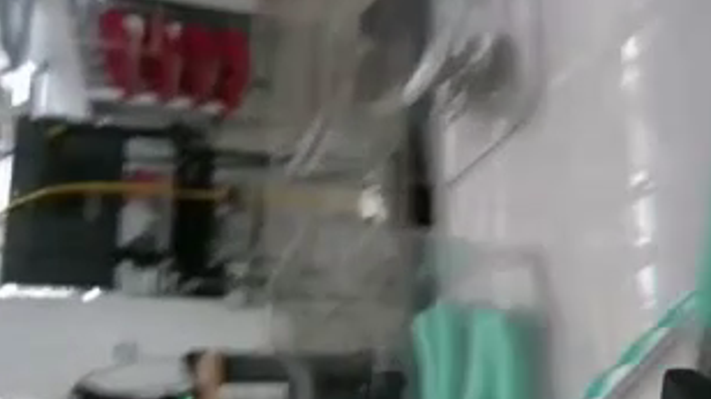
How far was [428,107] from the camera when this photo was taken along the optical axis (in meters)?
0.513

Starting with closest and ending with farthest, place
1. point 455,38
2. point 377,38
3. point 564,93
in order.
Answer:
point 564,93 < point 455,38 < point 377,38

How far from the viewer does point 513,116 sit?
402 mm

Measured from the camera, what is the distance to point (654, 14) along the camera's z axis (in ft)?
0.931

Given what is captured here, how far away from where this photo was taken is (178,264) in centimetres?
244.6

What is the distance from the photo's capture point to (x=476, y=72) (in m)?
0.434

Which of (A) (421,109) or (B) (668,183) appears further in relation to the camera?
(A) (421,109)

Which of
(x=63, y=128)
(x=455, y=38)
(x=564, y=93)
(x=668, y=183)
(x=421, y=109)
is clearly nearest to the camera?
(x=668, y=183)

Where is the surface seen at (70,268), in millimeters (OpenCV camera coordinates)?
(-816, 209, 2329)

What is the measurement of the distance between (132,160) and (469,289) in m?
2.134

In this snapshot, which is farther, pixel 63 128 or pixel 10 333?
pixel 10 333

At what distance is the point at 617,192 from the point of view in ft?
0.976

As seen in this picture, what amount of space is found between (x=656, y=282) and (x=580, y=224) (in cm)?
6.5

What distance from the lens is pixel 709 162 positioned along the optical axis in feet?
0.793

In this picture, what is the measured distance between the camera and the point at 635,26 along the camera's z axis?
0.296 meters

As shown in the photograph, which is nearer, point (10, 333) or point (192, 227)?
point (192, 227)

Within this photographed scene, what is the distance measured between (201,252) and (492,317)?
7.104 feet

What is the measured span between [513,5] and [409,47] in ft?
0.508

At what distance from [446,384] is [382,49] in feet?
0.907

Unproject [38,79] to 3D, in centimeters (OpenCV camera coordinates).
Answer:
(-158.7, -59.8, 418.9)

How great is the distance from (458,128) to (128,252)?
6.738 feet

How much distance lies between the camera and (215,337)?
3.086 metres

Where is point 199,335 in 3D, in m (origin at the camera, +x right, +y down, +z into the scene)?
(-0.606, 0.548, 3.081)
